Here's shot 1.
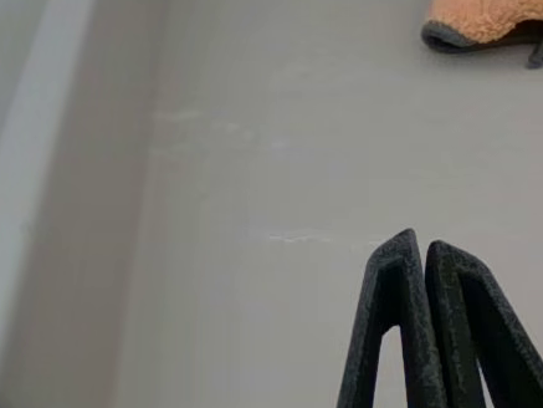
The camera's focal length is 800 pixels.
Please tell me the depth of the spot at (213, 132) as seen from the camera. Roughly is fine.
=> Somewhere near 29 centimeters.
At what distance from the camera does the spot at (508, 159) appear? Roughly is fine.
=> Depth: 26 centimeters.
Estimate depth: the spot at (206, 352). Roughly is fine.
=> About 23 centimeters.
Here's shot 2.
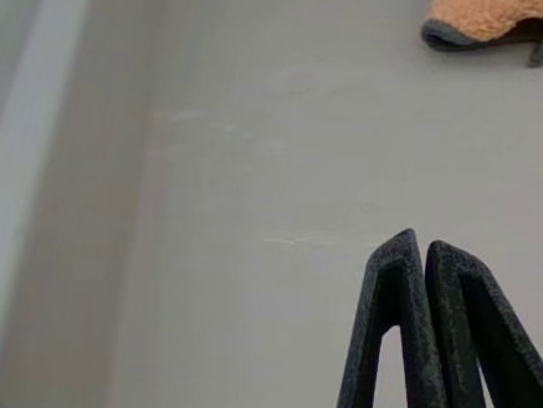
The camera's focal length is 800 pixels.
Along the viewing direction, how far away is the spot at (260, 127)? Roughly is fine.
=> 28 centimeters or so.
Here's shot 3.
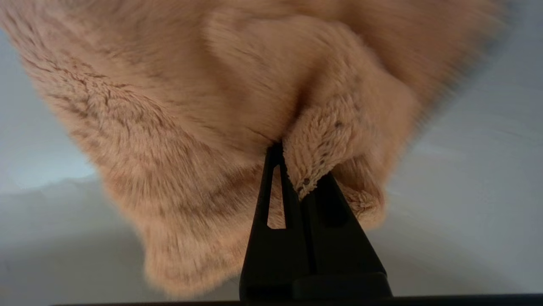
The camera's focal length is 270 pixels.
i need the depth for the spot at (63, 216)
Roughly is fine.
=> Estimated at 16 centimeters.
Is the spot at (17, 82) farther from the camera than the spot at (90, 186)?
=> No
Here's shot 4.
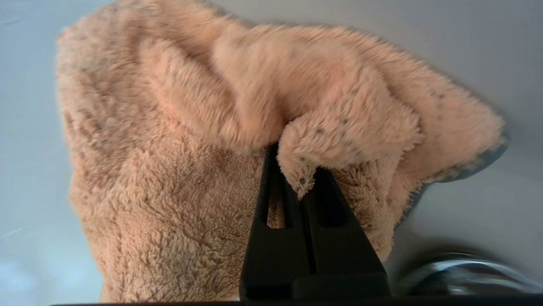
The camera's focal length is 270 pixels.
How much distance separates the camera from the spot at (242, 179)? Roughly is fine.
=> Roughly 12 centimeters from the viewpoint.
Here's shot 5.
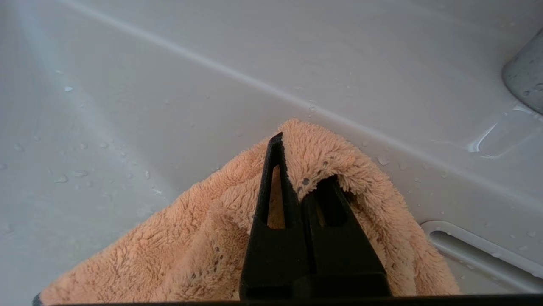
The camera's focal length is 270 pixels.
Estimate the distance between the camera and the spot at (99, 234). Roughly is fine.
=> Somewhere near 17 centimeters.
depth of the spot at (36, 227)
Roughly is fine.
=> The depth is 17 centimeters.
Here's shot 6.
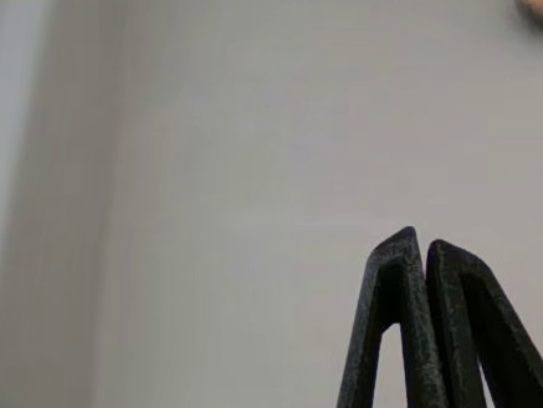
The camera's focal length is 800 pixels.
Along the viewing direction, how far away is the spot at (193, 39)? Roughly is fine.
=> It's 33 centimeters away.
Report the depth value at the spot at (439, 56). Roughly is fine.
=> 31 centimeters or so.
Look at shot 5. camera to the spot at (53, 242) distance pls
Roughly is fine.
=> Roughly 17 centimeters.
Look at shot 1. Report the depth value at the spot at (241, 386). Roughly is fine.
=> Depth: 22 centimeters.
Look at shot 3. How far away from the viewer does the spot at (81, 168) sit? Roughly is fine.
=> Approximately 15 centimeters.
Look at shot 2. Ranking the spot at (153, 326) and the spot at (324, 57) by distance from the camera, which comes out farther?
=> The spot at (324, 57) lies farther out.
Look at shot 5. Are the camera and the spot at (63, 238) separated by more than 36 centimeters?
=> No
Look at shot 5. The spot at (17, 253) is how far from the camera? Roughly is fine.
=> The depth is 16 centimeters.
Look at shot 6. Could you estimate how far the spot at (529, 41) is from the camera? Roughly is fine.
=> I'd estimate 31 centimeters.
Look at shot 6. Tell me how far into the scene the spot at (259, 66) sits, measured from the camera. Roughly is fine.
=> The spot at (259, 66) sits about 32 centimeters away.
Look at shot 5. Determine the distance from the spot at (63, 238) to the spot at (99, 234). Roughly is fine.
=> I get 2 centimeters.
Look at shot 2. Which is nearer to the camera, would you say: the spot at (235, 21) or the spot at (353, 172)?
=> The spot at (353, 172), it seems.
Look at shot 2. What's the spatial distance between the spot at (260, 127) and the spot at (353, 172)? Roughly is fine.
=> Best guess: 4 centimeters.
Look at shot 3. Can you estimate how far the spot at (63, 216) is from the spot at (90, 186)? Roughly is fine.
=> Roughly 3 centimeters.
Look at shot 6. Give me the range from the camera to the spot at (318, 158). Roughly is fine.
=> Its depth is about 28 centimeters.
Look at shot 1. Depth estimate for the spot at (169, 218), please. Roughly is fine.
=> 26 centimeters or so.
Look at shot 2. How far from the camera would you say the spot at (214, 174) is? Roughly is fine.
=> 27 centimeters from the camera.
